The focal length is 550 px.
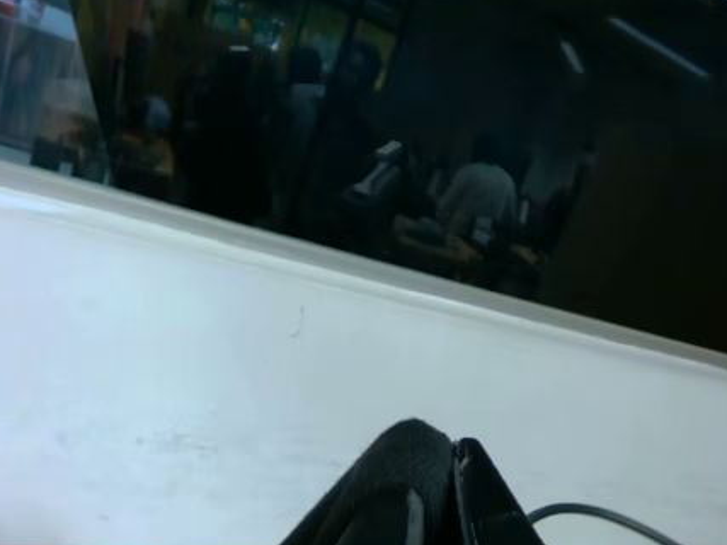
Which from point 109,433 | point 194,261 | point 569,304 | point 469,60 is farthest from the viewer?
point 569,304

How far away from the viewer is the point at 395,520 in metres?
0.066

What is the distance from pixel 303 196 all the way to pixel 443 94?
20.2 centimetres

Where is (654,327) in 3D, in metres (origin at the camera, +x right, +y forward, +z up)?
(0.447, 0.796, -0.085)

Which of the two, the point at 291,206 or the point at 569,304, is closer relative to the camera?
the point at 291,206

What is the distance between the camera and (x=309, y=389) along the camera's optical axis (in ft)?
2.048

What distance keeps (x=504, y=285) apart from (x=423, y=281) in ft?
0.486

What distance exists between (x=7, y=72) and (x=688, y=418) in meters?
0.948

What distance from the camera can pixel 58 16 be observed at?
56.5cm

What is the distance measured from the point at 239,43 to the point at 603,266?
1.778ft

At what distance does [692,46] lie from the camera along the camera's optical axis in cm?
68.1

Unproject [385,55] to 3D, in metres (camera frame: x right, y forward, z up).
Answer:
(0.026, 0.620, 0.243)

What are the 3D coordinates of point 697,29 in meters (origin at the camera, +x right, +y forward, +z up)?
(0.442, 0.677, 0.324)

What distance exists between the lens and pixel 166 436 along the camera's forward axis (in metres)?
0.608

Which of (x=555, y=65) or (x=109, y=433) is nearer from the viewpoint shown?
(x=109, y=433)

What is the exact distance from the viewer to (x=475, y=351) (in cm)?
65.3

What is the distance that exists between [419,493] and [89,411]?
585mm

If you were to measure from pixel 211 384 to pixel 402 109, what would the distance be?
0.366 m

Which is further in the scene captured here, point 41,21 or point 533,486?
point 533,486

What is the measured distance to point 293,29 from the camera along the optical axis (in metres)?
0.598

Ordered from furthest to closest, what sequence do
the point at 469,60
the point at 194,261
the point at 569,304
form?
1. the point at 569,304
2. the point at 469,60
3. the point at 194,261

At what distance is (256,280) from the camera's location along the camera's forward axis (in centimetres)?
57.0

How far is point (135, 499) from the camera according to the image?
625mm
